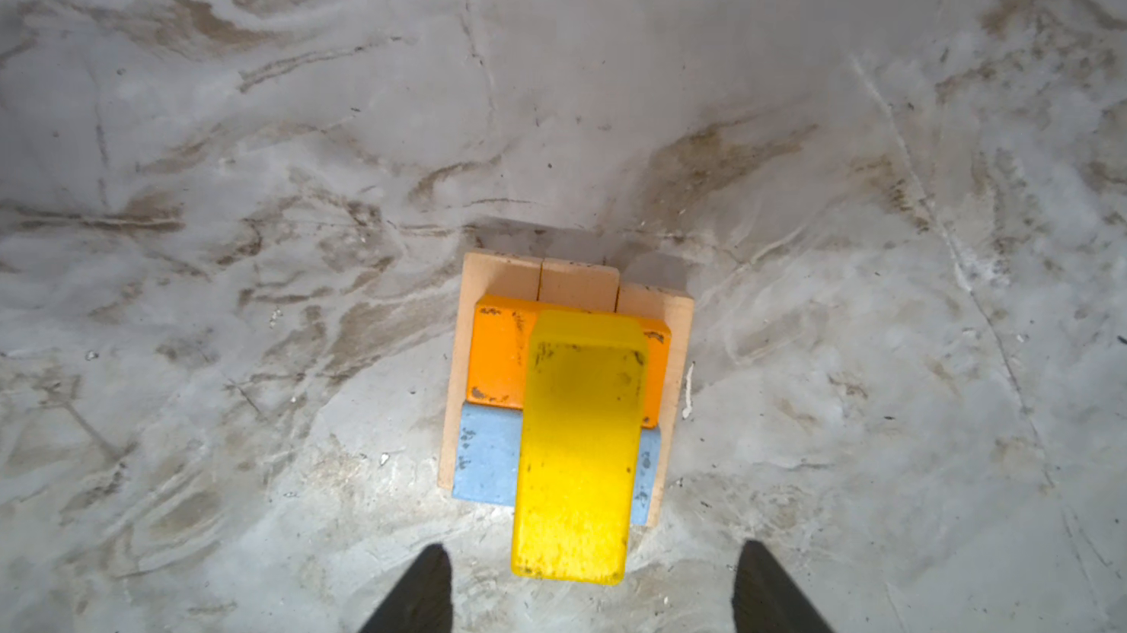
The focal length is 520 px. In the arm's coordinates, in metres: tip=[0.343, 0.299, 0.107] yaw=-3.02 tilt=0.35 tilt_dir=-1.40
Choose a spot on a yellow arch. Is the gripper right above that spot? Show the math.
Yellow arch: pixel (576, 443)
Where the gripper would land: (590, 489)
Offset right in the picture ~ -0.003 m
Offset up in the picture ~ 0.011 m
Picture right, in the arm's axes = (cos(yaw), sin(yaw)) = (cos(-3.02), sin(-3.02)) = (-0.993, -0.121)
Picture up, in the arm's axes = (-sin(yaw), cos(yaw)) = (0.121, -0.993)
Move = offset right * picture right + offset up * picture up = -0.003 * (-0.993, -0.121) + 0.011 * (0.121, -0.993) = (0.004, -0.011) m
Target = tip + move = (0.343, 0.299) + (0.004, -0.011) = (0.347, 0.288) m
Distance to move = sqrt(0.004**2 + (-0.011)**2) = 0.012 m
Lined up (within 0.02 m)? 0.012 < 0.02, so yes
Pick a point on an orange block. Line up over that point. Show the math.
Orange block: pixel (499, 351)
Where the gripper would land: (590, 489)
Offset right in the picture ~ -0.026 m
Offset up in the picture ~ 0.024 m
Picture right, in the arm's axes = (cos(yaw), sin(yaw)) = (cos(-3.02), sin(-3.02)) = (-0.993, -0.121)
Picture up, in the arm's axes = (-sin(yaw), cos(yaw)) = (0.121, -0.993)
Move = offset right * picture right + offset up * picture up = -0.026 * (-0.993, -0.121) + 0.024 * (0.121, -0.993) = (0.029, -0.021) m
Target = tip + move = (0.343, 0.299) + (0.029, -0.021) = (0.372, 0.278) m
Distance to move = sqrt(0.029**2 + (-0.021)**2) = 0.036 m
Lined up to begin with (within 0.02 m)? 0.036 >= 0.02, so no
